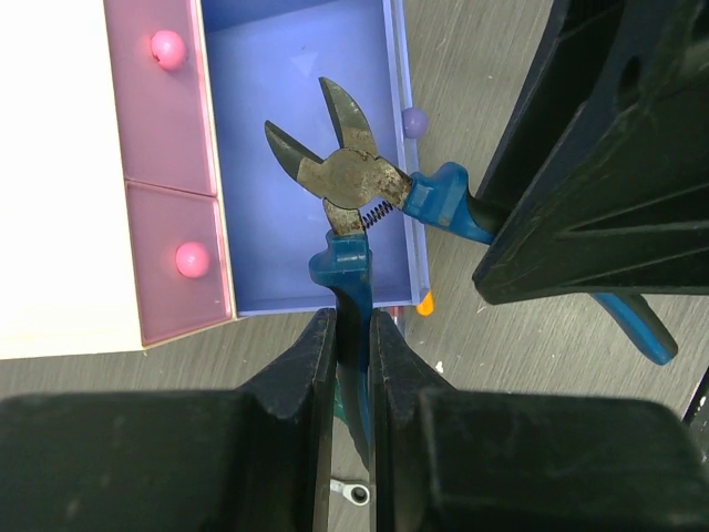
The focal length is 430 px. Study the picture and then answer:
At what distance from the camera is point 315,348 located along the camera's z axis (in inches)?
4.12

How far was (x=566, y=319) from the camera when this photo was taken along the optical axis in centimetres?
36.4

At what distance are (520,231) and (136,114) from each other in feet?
0.609

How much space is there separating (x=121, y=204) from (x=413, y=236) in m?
0.146

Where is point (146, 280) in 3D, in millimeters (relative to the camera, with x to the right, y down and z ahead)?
(-96, 6, 199)

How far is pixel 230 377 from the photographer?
1.479ft

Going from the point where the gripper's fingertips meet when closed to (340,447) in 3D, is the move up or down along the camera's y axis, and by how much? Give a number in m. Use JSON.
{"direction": "down", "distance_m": 0.158}

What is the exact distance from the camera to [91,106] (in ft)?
0.625

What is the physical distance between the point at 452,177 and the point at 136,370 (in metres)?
0.471

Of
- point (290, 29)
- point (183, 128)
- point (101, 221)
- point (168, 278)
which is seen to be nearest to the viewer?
point (101, 221)

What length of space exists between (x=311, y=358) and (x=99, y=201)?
0.148 metres

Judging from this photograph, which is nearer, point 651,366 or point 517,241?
point 517,241

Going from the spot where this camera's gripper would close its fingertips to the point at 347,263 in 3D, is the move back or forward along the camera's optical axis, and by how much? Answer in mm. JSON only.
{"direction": "back", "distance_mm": 21}

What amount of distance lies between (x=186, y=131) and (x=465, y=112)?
0.796 feet

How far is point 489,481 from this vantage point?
31 millimetres

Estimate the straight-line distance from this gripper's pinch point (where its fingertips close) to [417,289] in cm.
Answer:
9.9

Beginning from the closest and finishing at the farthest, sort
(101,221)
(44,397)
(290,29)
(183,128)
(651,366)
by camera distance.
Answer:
(44,397) → (101,221) → (183,128) → (290,29) → (651,366)

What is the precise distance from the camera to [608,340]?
35.7cm

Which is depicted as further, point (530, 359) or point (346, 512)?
point (346, 512)

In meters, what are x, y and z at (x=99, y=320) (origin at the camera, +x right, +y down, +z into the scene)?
(-0.116, 0.024, 0.194)

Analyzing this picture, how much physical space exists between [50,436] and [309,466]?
0.048 metres

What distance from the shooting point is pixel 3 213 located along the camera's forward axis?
0.207m

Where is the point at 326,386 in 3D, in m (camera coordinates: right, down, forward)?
(-0.007, 0.027, 0.099)

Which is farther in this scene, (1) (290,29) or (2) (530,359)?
(2) (530,359)

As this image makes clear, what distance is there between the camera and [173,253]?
0.219 m

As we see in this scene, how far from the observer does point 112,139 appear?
188mm

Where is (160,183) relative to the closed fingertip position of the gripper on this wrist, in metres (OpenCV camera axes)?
(-0.095, -0.059, 0.067)
